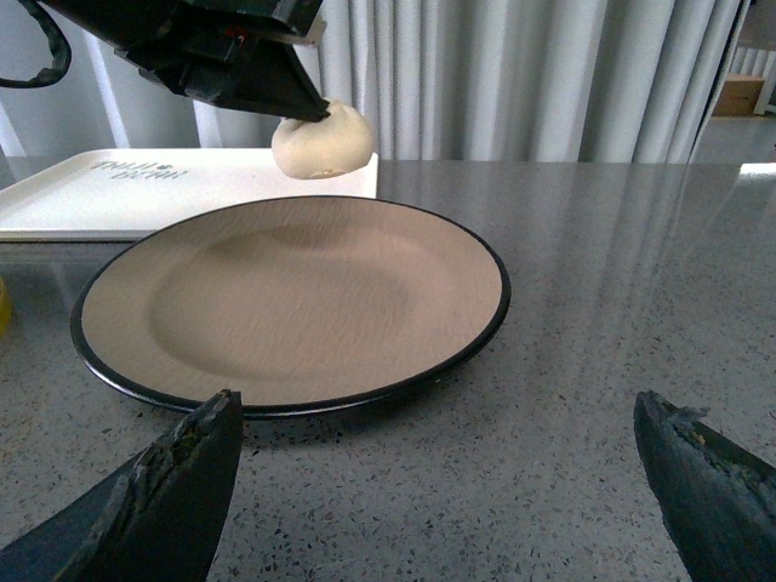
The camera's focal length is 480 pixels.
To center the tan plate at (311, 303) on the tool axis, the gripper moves 2.2 inches to the left and 3.2 inches down.
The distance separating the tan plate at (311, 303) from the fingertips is 8.1 inches.
